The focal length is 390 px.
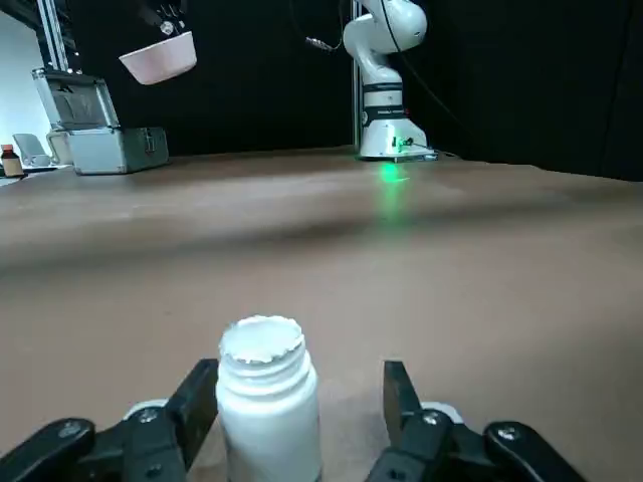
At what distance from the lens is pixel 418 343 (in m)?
0.215

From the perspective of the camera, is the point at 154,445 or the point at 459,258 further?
the point at 459,258

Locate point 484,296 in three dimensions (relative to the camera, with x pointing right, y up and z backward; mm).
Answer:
(110, -34, -265)

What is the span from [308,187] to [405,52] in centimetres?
62.9

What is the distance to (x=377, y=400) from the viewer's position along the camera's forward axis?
17.3 cm

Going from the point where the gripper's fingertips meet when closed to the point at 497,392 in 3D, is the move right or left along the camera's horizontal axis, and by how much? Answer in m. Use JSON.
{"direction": "right", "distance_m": 0.087}

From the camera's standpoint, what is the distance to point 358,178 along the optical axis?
31.50 inches

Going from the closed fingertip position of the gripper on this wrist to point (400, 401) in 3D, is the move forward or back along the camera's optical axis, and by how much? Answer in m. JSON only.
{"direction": "back", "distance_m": 0.039}

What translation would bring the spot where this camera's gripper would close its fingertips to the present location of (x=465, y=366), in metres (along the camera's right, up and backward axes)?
(0.079, -0.009, -0.037)

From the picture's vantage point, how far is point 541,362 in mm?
194

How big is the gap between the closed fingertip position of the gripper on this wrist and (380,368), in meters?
0.055

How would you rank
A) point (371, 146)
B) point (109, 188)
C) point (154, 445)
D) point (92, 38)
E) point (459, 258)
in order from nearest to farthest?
point (154, 445)
point (459, 258)
point (109, 188)
point (371, 146)
point (92, 38)

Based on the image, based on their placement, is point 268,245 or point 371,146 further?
point 371,146

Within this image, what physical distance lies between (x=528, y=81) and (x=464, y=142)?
0.256m

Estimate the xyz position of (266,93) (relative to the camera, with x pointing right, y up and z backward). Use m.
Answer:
(-0.236, 0.638, -1.623)

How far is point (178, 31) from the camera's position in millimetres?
488

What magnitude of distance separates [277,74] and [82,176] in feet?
2.904

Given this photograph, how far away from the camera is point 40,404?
180 mm

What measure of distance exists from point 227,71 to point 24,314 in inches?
58.98

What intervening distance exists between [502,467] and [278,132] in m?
1.698

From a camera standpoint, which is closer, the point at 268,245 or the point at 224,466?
the point at 224,466

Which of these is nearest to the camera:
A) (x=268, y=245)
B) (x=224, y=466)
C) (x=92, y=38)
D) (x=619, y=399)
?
(x=224, y=466)

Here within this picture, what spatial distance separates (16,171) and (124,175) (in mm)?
413

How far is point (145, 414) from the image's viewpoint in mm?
105

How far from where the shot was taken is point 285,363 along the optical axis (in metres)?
0.116

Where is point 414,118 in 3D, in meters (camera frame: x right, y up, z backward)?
(0.271, 0.380, -1.157)

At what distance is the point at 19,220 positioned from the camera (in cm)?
55.5
